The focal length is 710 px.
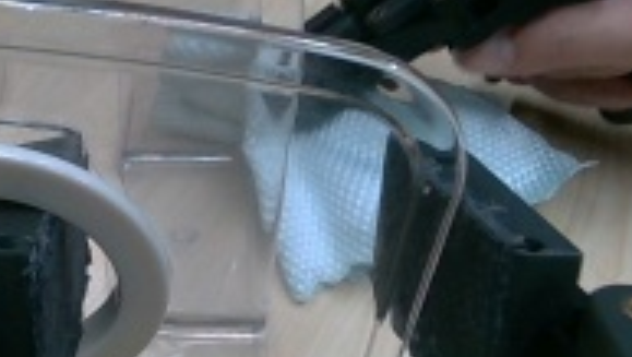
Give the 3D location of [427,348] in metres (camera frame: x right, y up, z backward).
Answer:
(0.013, -0.021, -0.093)

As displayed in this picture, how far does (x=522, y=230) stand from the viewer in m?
0.08

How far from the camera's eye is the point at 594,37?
0.782 ft

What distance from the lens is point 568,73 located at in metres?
0.27

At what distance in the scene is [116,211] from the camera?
82mm

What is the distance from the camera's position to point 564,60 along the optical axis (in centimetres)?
24.3

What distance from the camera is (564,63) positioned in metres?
0.24

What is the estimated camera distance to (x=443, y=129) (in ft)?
0.27

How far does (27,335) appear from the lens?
6.9 centimetres

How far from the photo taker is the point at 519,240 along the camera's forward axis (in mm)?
78

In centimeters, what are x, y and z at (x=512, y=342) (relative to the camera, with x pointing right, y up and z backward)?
(1.9, -1.7, -7.9)

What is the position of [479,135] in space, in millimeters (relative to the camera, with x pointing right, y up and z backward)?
(63, 17, -302)
